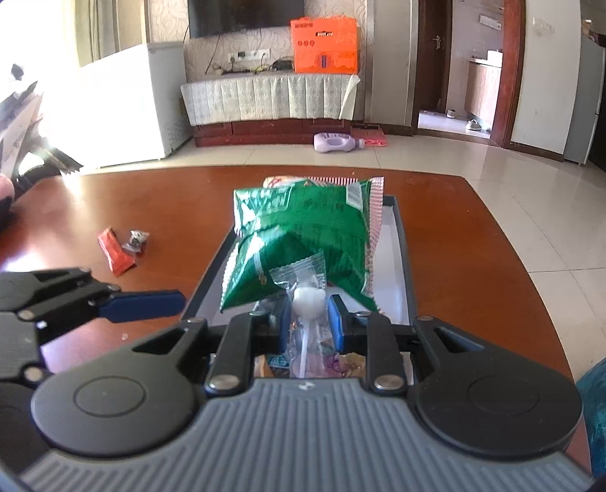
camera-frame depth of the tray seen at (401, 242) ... 0.26 m
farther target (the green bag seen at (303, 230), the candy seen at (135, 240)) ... the candy
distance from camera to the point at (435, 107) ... 3.08 m
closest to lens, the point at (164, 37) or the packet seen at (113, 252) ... the packet seen at (113, 252)
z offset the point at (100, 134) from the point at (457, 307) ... 1.44 m
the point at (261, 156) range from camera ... 1.76 m
